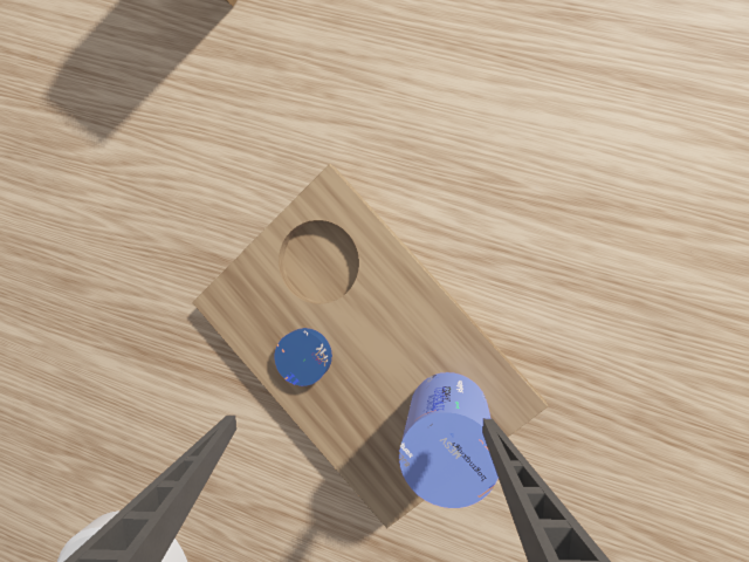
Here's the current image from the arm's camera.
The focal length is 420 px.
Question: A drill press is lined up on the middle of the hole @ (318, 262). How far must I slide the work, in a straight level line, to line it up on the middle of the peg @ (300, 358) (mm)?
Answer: Approx. 54 mm

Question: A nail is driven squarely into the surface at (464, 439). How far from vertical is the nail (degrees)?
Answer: Approx. 0 degrees

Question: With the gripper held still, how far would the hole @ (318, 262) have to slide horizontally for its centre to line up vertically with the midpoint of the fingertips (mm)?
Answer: Approx. 68 mm

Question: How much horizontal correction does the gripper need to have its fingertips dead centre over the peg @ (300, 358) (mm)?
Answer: Approx. 50 mm

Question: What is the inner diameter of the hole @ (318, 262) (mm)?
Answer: Approx. 48 mm

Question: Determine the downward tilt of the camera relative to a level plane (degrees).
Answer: Approx. 79 degrees

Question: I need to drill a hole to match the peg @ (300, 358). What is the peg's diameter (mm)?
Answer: Approx. 31 mm

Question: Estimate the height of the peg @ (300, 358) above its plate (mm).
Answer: Approx. 9 mm

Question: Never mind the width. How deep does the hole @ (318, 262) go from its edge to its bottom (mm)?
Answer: Approx. 9 mm

